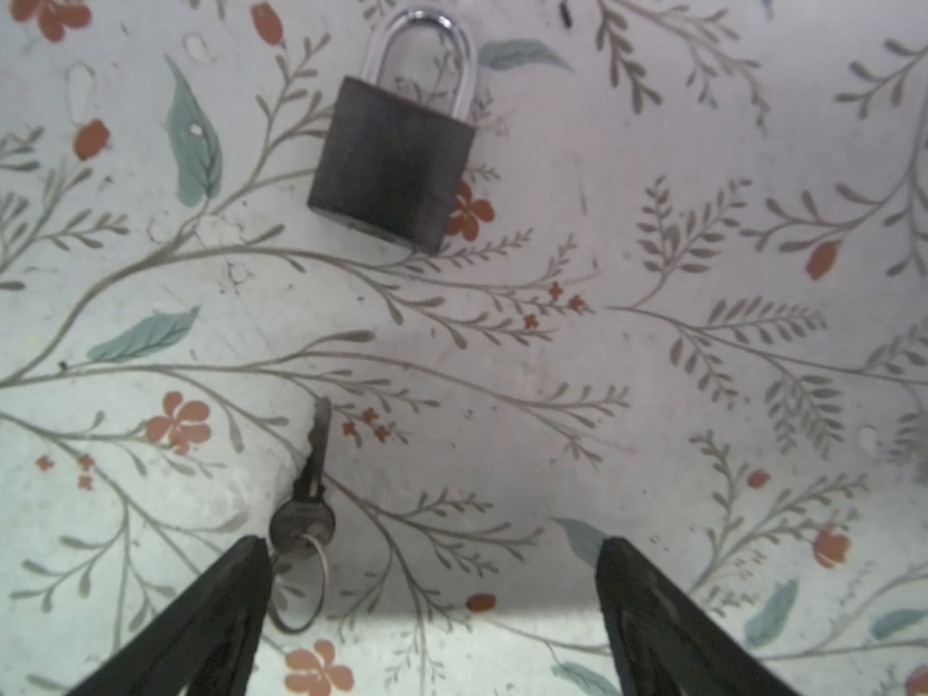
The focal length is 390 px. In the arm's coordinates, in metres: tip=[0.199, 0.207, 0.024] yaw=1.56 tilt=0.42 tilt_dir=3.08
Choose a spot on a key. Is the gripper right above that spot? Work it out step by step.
Key: pixel (305, 515)
Spot straight below the gripper: (429, 533)
Error right in the picture: about -0.033 m
Error up in the picture: about 0.007 m
Picture right, in the arm's axes = (cos(yaw), sin(yaw)) = (cos(1.56), sin(1.56)) = (0.011, 1.000)
Picture up, in the arm's axes = (-sin(yaw), cos(yaw)) = (-1.000, 0.011)
Move = error right * picture right + error up * picture up = -0.033 * (0.011, 1.000) + 0.007 * (-1.000, 0.011) = (-0.007, -0.033) m
Goal = tip + move = (0.199, 0.207) + (-0.007, -0.033) = (0.192, 0.174) m
Distance to move = sqrt((-0.007)^2 + (-0.033)^2) = 0.034 m
Lined up (within 0.02 m)? 0.034 >= 0.02, so no
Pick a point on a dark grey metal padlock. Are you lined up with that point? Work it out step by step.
Dark grey metal padlock: pixel (390, 170)
Spot straight below the gripper: (429, 533)
Error right in the picture: about -0.009 m
Error up in the picture: about 0.085 m
Picture right, in the arm's axes = (cos(yaw), sin(yaw)) = (cos(1.56), sin(1.56)) = (0.011, 1.000)
Picture up, in the arm's axes = (-sin(yaw), cos(yaw)) = (-1.000, 0.011)
Move = error right * picture right + error up * picture up = -0.009 * (0.011, 1.000) + 0.085 * (-1.000, 0.011) = (-0.085, -0.008) m
Goal = tip + move = (0.199, 0.207) + (-0.085, -0.008) = (0.114, 0.199) m
Distance to move = sqrt((-0.085)^2 + (-0.008)^2) = 0.085 m
Lined up (within 0.02 m)? 0.085 >= 0.02, so no
